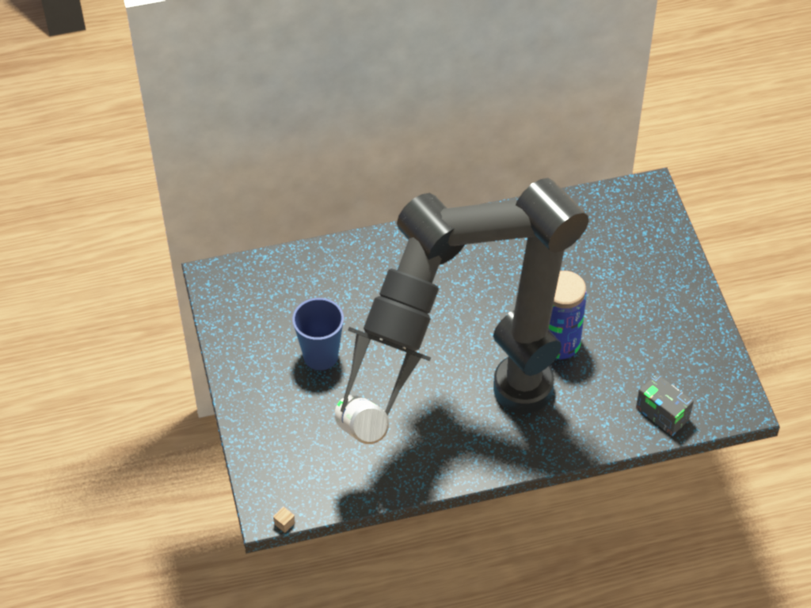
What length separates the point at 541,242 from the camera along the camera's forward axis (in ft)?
8.103

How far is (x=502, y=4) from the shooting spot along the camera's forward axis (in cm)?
285.8

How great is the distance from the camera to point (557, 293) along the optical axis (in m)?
2.700

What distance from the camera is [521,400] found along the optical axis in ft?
8.937

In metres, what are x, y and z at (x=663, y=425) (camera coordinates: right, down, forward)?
(0.378, 0.178, 2.727)

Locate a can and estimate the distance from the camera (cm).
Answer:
[362,419], 246.1 cm

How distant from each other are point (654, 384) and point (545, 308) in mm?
248

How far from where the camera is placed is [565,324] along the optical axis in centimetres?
272.8

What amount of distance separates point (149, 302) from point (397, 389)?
4.254 feet

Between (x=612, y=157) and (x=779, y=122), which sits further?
(x=779, y=122)

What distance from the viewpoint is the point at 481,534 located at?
3.404 meters

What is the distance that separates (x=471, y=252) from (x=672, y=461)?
2.581 feet

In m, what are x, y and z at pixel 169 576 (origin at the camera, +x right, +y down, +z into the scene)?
(-0.427, 0.492, 3.357)

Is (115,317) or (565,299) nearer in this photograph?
(565,299)

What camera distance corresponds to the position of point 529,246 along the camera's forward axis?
8.189 ft

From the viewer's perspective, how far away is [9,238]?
12.519ft

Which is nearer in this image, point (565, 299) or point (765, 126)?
point (565, 299)

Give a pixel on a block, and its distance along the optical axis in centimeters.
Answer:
(283, 519), 262.3 centimeters

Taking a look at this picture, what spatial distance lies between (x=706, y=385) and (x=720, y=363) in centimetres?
4.6
